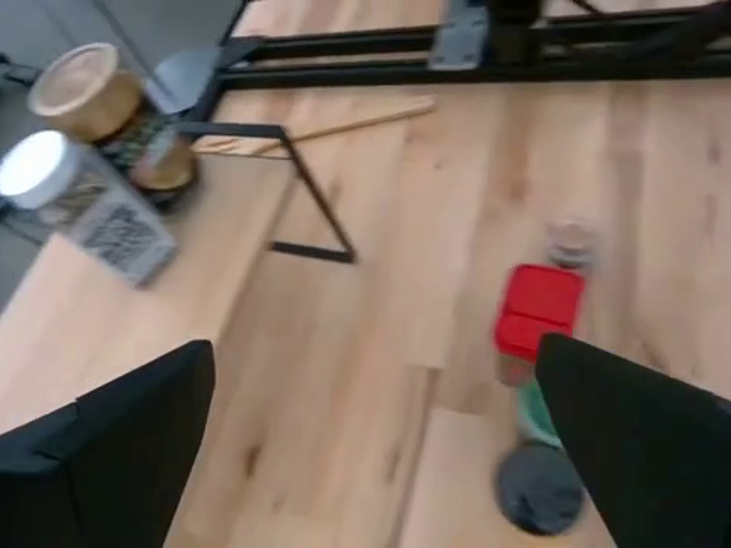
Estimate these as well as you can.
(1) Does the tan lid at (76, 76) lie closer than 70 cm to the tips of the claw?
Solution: Yes
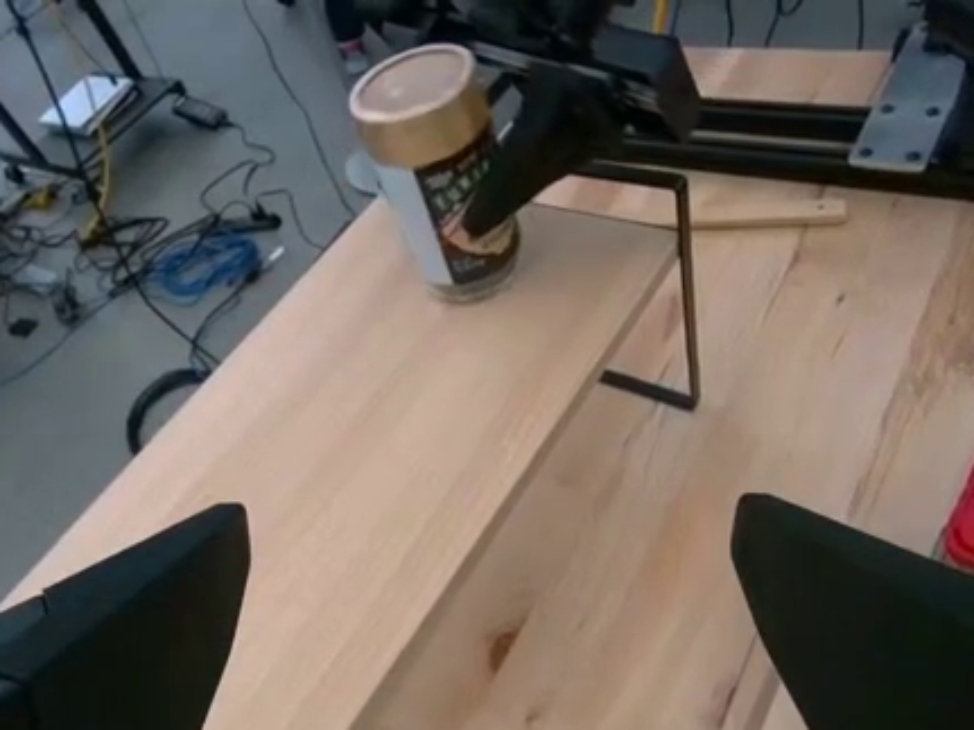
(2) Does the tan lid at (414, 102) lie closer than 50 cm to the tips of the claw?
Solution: Yes
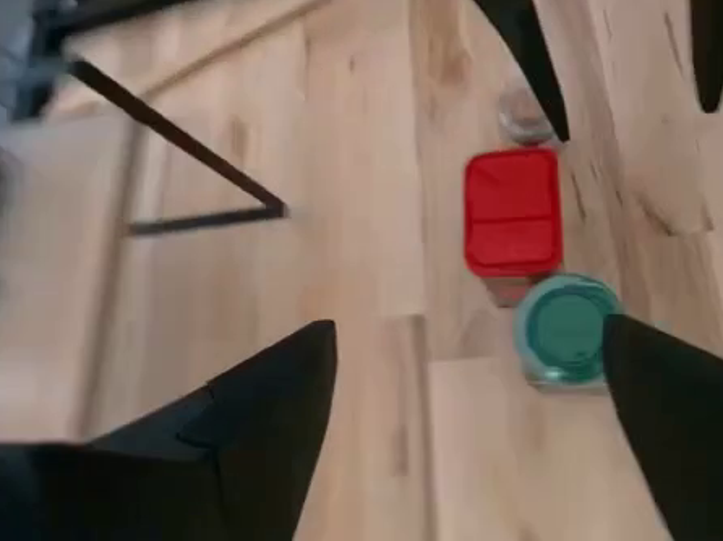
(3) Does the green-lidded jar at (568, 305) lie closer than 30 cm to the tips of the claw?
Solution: Yes
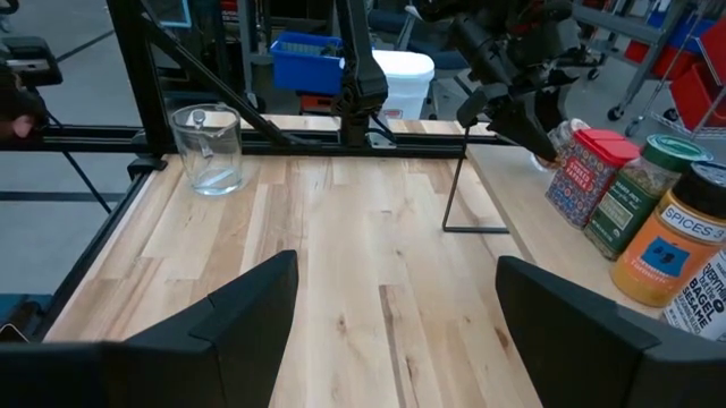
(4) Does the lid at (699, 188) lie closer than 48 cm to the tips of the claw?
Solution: Yes
